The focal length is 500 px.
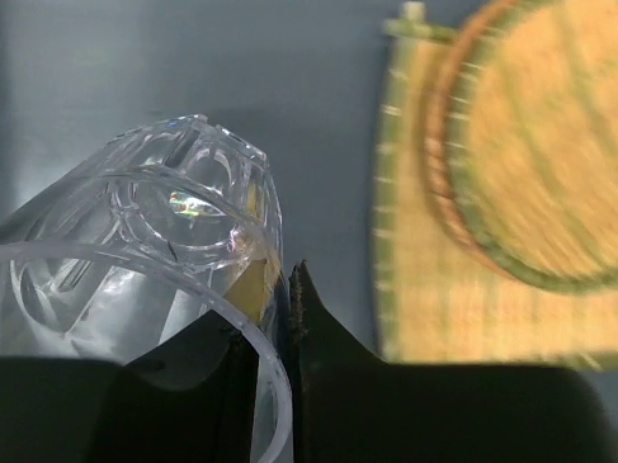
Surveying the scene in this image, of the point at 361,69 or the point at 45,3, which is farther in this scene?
the point at 361,69

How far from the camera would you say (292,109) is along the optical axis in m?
0.275

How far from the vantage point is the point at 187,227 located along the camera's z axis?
0.566ft

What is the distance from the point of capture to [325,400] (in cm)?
3.3

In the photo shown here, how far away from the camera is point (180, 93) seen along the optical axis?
0.258m

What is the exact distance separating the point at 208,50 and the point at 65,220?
0.445ft

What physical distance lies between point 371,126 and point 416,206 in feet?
0.174

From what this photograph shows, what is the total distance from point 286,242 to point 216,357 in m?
0.203

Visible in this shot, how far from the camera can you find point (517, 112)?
0.281 metres

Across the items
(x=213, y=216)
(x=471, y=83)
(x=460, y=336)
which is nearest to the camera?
(x=213, y=216)

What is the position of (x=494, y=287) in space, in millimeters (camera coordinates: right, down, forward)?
(115, 34, 313)

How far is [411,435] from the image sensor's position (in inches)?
1.24

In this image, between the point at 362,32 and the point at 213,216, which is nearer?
the point at 213,216

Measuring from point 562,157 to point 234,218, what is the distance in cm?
21.8

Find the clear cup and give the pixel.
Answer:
(144, 242)

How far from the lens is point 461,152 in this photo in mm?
272

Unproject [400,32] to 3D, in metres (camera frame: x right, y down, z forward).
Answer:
(0.051, -0.111, 0.274)

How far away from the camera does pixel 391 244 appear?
28.9 centimetres
